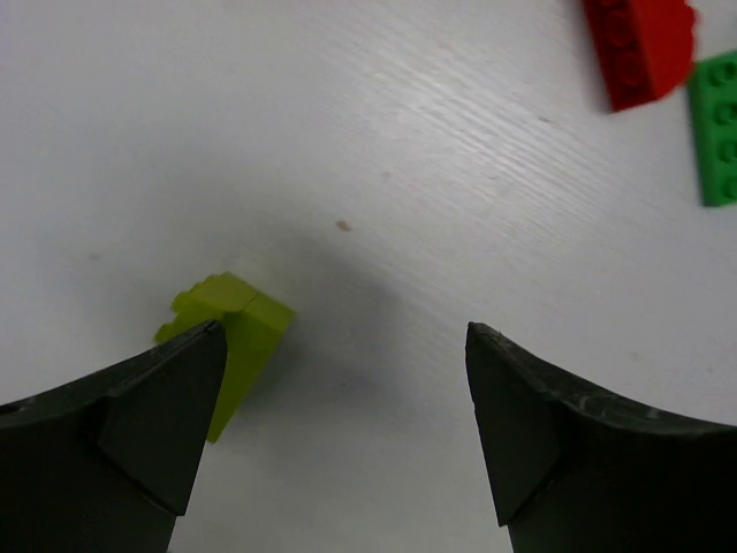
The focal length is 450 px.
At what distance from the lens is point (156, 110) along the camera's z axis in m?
0.20

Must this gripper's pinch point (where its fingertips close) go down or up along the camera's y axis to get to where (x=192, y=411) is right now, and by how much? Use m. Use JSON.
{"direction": "down", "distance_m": 0.019}

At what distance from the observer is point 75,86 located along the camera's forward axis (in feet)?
0.66

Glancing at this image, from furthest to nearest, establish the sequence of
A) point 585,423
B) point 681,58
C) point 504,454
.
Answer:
point 681,58, point 504,454, point 585,423

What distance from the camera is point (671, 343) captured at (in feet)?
0.72

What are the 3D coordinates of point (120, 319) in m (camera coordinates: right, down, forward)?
(-0.120, 0.019, 0.225)

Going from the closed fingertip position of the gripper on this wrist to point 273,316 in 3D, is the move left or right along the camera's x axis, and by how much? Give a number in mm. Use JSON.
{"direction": "left", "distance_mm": 33}

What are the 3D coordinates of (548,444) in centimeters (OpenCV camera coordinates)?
(3.5, 3.0, 8.3)

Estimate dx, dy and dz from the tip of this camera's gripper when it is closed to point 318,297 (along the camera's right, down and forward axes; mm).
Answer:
(-15, -9, 70)

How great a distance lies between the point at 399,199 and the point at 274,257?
0.07 metres

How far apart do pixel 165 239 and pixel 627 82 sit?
21.4cm

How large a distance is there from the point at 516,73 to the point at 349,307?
129mm

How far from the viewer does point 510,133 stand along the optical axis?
202mm

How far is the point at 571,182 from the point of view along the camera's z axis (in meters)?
0.20

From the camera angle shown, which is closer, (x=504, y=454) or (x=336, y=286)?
(x=504, y=454)

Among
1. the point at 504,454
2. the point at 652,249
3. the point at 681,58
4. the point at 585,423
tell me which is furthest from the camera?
the point at 652,249

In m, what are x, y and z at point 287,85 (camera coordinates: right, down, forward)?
(-0.032, -0.087, 0.200)

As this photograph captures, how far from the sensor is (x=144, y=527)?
95 millimetres

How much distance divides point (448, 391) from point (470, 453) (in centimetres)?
3.7

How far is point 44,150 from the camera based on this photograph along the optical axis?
0.21 meters

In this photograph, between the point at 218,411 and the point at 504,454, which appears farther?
the point at 218,411

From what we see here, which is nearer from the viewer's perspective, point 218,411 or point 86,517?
point 86,517

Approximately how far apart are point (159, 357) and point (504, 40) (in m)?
0.19

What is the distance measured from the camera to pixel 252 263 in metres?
0.22

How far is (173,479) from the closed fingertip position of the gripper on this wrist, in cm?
6.5

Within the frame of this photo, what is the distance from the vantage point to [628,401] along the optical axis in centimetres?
8.4

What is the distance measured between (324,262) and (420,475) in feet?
0.41
